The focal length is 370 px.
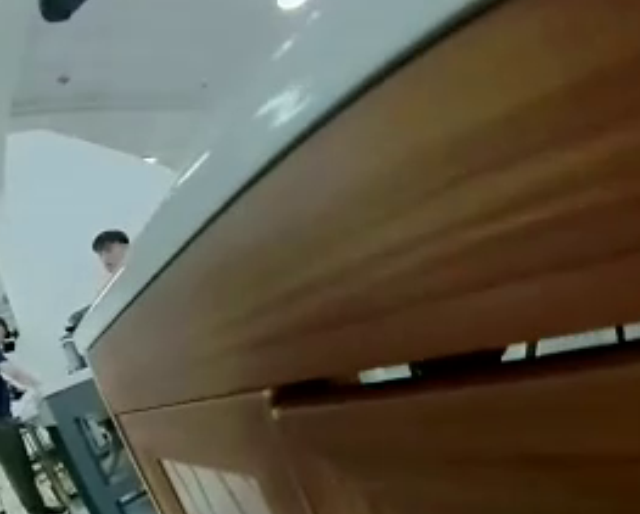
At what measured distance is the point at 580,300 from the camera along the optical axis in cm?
7.0

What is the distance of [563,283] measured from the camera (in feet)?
0.236

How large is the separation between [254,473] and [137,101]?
7336 millimetres

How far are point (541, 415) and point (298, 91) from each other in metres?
0.101

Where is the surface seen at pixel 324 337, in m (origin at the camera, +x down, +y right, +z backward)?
(0.025, 0.002, -0.115)

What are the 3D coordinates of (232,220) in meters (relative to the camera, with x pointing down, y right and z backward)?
(-0.014, -0.031, -0.133)

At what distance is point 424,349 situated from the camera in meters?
0.094

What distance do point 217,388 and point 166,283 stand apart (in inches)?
2.28

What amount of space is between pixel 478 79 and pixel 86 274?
11.929ft

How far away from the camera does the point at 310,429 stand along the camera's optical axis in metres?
0.123

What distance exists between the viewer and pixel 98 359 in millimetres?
289

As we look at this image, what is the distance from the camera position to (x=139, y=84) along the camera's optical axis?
19.270 ft

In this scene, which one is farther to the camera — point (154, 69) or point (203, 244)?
point (154, 69)

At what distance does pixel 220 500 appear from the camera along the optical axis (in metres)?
0.200

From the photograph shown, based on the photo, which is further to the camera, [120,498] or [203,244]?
[120,498]

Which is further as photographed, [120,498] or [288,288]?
[120,498]

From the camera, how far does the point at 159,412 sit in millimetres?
225

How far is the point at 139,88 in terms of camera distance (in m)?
5.957

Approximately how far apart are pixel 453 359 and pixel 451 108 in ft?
0.196

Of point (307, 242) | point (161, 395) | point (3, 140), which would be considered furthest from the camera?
point (3, 140)

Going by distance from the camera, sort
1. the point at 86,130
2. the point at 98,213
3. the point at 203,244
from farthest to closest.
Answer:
1. the point at 86,130
2. the point at 98,213
3. the point at 203,244

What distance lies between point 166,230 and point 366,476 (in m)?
0.134

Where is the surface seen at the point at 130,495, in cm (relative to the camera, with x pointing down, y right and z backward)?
(62.5, -51.9, -76.4)
